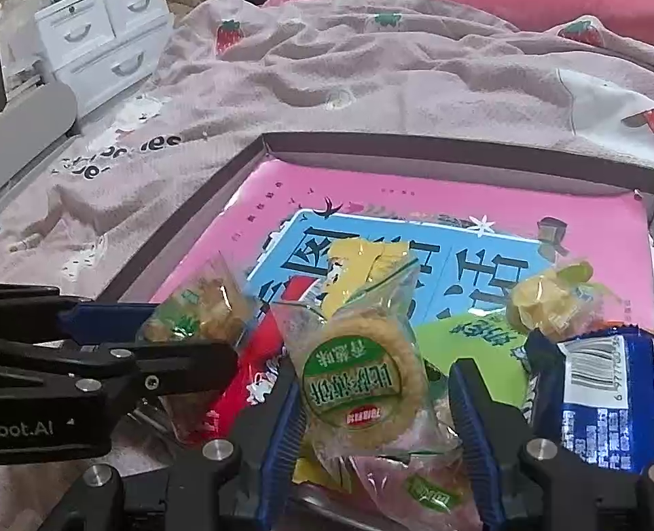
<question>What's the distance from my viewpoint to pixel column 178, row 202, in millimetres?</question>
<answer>315 millimetres</answer>
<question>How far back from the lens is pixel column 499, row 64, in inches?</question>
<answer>13.2 inches</answer>
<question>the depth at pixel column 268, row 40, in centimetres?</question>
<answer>54.5 centimetres</answer>
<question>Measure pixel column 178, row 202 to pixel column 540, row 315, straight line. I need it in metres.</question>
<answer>0.271 metres</answer>
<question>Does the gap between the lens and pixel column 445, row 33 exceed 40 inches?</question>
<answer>no</answer>
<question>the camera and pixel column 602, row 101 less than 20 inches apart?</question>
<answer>yes</answer>
